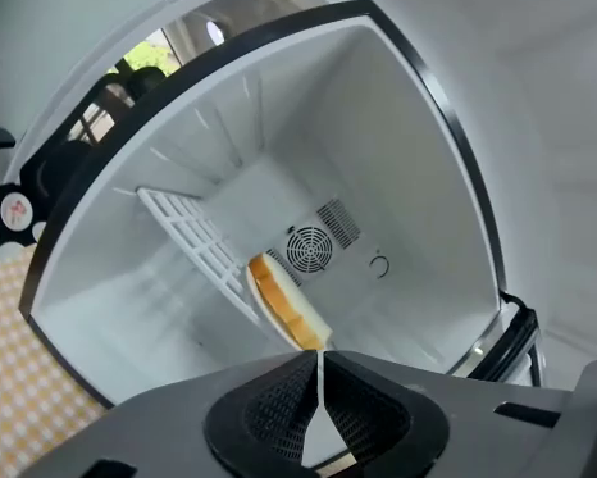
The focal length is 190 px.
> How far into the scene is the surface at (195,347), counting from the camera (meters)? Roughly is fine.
Estimated at 0.27 meters.
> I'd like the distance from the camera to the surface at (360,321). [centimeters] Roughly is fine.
Approximately 34 centimeters.
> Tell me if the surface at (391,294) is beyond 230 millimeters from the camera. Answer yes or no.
Yes.
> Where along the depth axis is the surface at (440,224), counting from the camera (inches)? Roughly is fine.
Maybe 8 inches.
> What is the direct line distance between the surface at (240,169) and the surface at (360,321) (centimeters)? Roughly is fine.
Estimated: 34 centimeters.
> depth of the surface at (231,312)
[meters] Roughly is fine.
About 0.33 meters from the camera.
